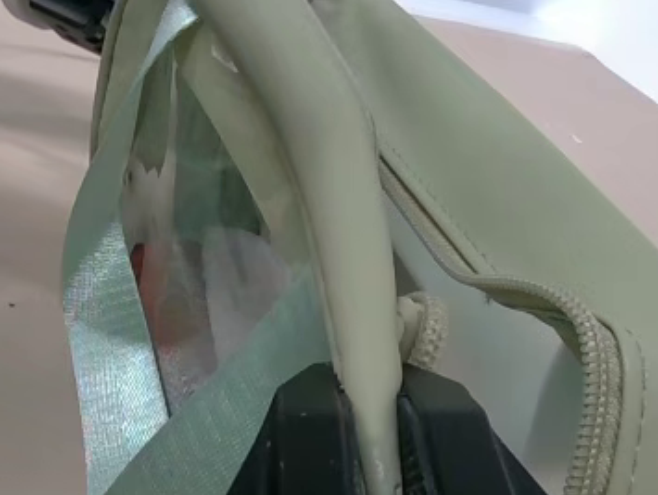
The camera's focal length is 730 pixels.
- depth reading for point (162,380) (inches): 7.3
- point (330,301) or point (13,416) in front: point (330,301)
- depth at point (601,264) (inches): 4.7
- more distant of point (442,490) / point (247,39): point (247,39)
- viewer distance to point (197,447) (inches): 4.6
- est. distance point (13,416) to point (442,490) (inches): 8.5
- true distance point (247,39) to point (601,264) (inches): 2.8
